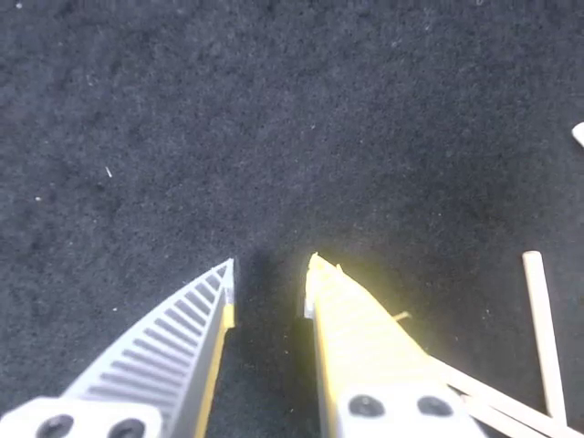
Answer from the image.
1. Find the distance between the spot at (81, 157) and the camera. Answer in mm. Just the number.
127
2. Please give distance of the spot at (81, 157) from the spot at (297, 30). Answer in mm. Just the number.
78
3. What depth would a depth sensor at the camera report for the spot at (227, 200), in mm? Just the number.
132
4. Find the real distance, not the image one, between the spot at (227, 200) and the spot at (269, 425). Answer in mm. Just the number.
75
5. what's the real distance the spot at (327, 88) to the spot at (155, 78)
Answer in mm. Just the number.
54
